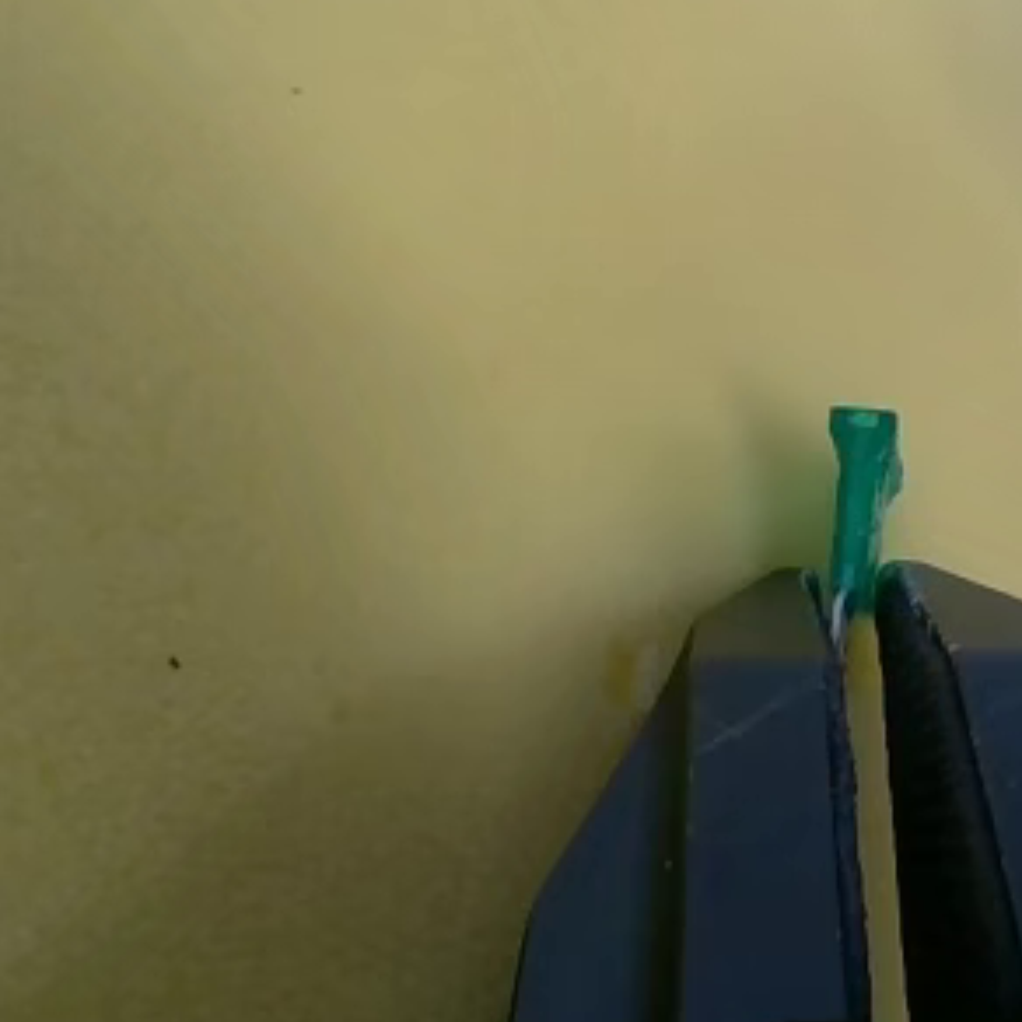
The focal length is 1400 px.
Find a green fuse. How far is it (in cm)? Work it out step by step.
Pixel: (855, 474)
Opposite edges: (859, 611), (867, 409)
Size in pixels = sqrt((867 - 859)**2 + (611 - 409)**2) = 202 px
Actual size ~ 1.5 cm
Distance = focal length * actual size / size in pixels = 1400 * 1.5 / 202 = 10.4 cm
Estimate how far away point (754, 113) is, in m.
0.129
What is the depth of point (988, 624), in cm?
8.7
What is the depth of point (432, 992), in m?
0.075
